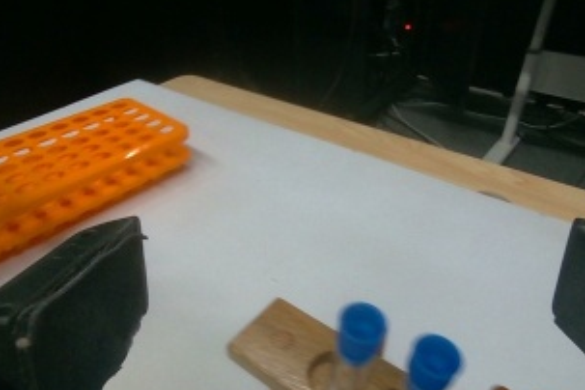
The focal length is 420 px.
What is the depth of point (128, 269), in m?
0.078
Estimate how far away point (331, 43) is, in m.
1.572
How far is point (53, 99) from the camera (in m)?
1.144
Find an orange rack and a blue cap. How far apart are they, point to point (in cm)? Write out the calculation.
Orange rack: at (58, 170), depth ≈ 36.5 cm
Blue cap: at (435, 356), depth ≈ 13.5 cm
Difference across the image ≈ 27.0 cm
Depth difference = 36.5 - 13.5 = 23.0 cm
Straight-line distance = sqrt(difference across the image^2 + depth difference^2) = sqrt(27.0^2 + 23.0^2) = 35.5 cm
